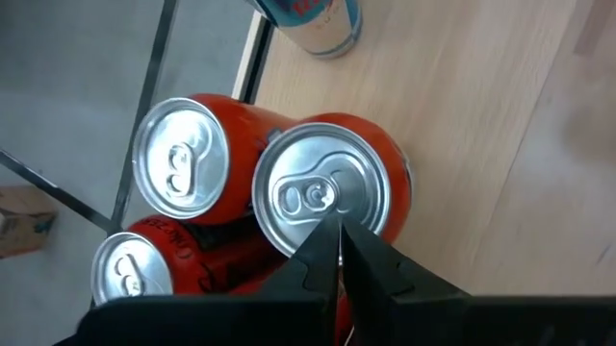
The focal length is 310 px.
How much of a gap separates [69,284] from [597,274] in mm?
2132

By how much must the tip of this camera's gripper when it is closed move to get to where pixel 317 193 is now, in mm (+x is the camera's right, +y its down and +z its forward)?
(-8, -13, 2)

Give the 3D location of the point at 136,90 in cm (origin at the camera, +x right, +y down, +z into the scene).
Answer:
(-82.7, -40.4, 146.6)

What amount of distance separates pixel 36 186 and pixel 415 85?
2.19 metres

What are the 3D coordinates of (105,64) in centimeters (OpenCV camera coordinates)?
(-101.9, -55.2, 153.1)

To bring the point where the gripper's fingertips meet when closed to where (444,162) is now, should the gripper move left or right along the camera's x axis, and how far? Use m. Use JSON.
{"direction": "right", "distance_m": 0.081}

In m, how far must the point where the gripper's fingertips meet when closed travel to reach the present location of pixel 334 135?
0.03

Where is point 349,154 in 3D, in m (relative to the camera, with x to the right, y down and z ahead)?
(0.014, -0.008, 0.110)

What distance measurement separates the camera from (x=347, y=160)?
0.361ft

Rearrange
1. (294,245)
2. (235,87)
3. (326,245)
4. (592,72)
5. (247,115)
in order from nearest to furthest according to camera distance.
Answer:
1. (326,245)
2. (294,245)
3. (247,115)
4. (592,72)
5. (235,87)

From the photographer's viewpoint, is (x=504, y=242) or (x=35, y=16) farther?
(x=35, y=16)

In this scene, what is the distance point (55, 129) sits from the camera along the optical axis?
5.491 ft

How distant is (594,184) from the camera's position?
0.719 ft

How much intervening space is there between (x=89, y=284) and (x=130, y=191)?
0.57 meters

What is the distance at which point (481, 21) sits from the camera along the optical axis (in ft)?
0.66

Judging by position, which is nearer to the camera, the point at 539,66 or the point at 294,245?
the point at 294,245

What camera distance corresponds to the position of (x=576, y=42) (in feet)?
0.72

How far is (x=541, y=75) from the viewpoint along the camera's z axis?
0.19 metres

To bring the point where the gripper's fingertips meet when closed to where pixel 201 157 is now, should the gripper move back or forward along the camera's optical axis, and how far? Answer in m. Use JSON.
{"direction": "forward", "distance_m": 0.025}

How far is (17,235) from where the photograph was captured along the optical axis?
60.74 inches

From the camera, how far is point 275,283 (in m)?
0.06

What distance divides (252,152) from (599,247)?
0.25 m

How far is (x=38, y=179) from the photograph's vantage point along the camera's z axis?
5.661 feet

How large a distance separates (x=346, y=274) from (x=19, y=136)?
2.40 meters

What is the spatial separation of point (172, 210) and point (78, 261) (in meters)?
1.93

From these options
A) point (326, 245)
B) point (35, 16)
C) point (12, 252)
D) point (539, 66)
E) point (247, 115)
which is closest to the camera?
point (326, 245)
